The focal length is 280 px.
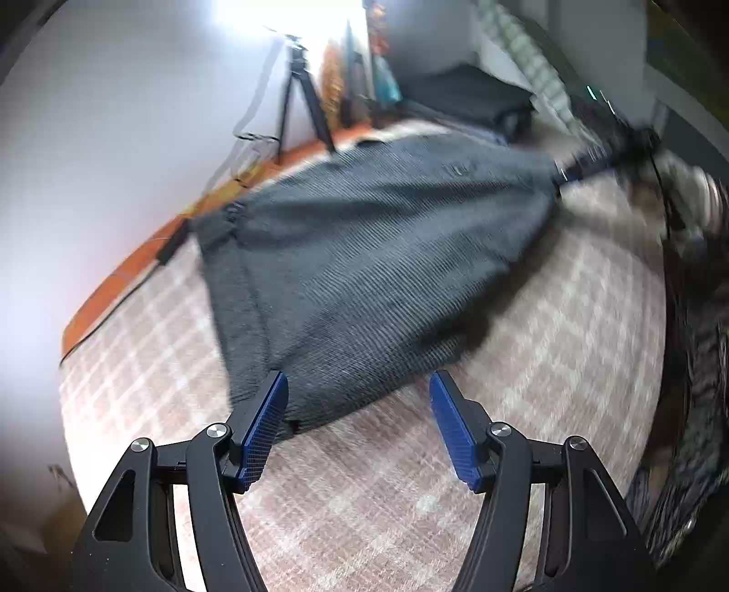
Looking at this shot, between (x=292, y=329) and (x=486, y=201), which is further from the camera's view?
(x=486, y=201)

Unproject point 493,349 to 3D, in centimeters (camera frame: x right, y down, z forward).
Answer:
(10.7, 3.9, 20.0)

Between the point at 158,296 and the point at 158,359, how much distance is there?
0.089 m

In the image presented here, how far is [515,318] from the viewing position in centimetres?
21.4

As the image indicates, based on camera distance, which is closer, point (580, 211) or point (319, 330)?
point (319, 330)

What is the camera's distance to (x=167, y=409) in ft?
0.637

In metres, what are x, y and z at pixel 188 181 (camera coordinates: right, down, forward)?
(-0.267, -0.189, 0.354)

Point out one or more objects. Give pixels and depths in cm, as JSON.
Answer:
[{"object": "dark folded cloth", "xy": [465, 96], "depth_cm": 41.0}, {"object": "beige checked bed cover", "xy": [570, 319], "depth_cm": 20.6}, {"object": "black tripod", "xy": [316, 108], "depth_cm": 34.3}, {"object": "dark grey woven pants", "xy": [365, 255], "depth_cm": 23.4}]

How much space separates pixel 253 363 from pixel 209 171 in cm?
35.0

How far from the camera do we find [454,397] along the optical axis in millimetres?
87

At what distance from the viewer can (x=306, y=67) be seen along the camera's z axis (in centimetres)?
30.7

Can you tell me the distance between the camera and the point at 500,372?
18.9 cm

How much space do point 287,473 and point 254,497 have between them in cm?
3.3

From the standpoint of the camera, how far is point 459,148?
322 millimetres

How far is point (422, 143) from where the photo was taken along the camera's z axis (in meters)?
0.330

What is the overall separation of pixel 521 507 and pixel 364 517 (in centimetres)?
14.2

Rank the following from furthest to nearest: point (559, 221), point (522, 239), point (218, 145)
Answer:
point (218, 145)
point (559, 221)
point (522, 239)

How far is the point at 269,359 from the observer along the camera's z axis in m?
0.192
